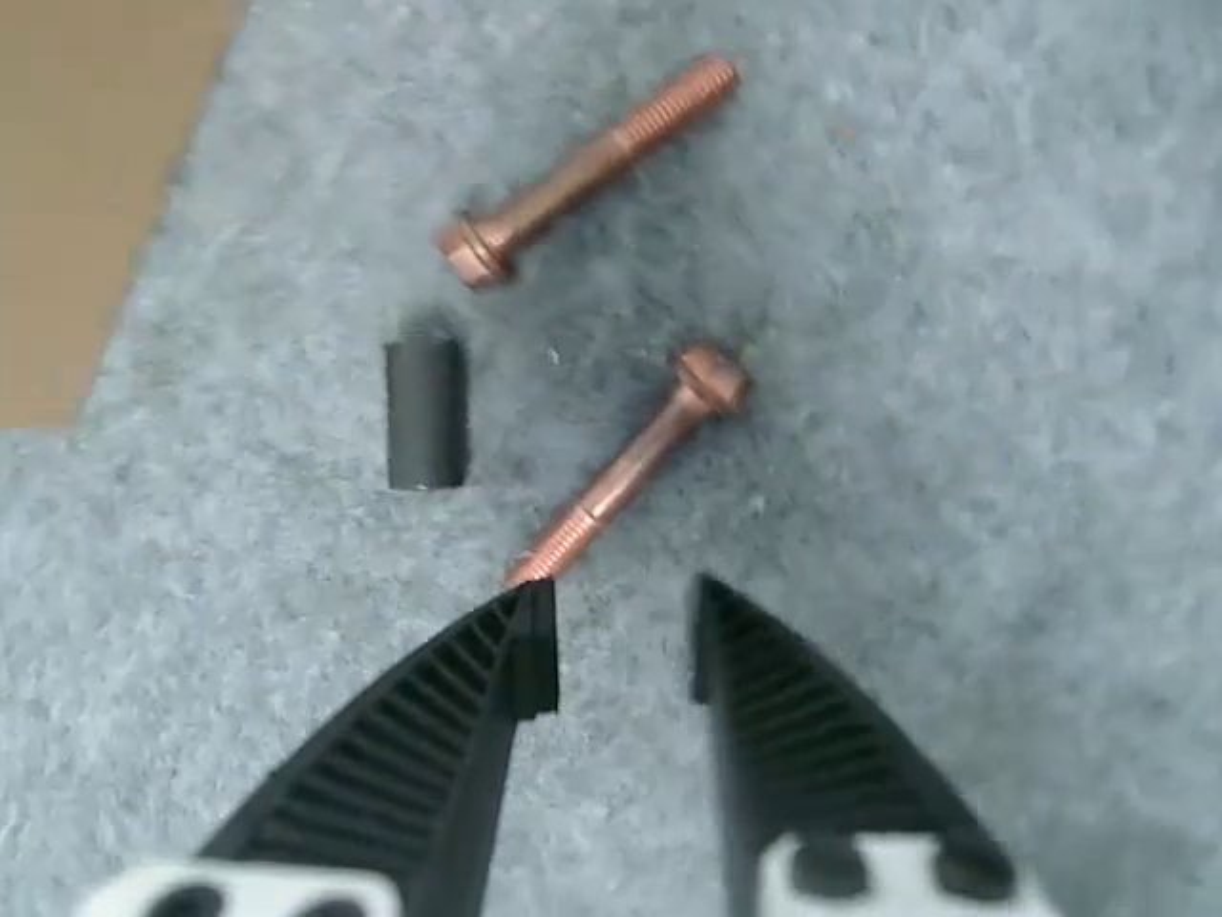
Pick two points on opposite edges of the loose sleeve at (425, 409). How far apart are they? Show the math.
Actual size ≈ 1.8 cm
Endpoints: (386, 410), (466, 408)
Size in the image = sqrt((466 - 386)^2 + (410 - 408)^2) = 80 px
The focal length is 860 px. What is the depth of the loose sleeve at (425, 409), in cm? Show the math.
Distance from the camera = focal length * actual size / size in the image = 860 * 1.8 / 80 = 19.4 cm
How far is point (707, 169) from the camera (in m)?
0.195
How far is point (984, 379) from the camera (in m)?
0.181
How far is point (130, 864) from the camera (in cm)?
23.5
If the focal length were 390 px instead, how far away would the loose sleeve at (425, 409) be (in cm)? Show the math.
Distance from the camera = focal length * actual size / size in the image = 390 * 1.8 / 80 = 8.8 cm
